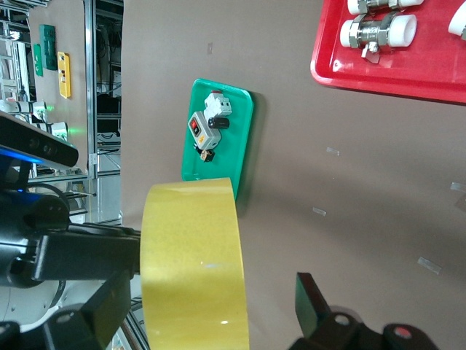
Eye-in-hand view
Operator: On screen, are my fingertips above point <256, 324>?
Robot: yes
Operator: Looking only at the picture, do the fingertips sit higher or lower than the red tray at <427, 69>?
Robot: lower
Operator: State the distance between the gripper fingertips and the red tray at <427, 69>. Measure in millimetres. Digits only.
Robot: 443
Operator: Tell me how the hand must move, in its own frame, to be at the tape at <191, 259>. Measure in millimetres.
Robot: left 11 / up 20 / back 19
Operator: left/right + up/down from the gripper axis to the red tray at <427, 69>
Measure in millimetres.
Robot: right 299 / up 187
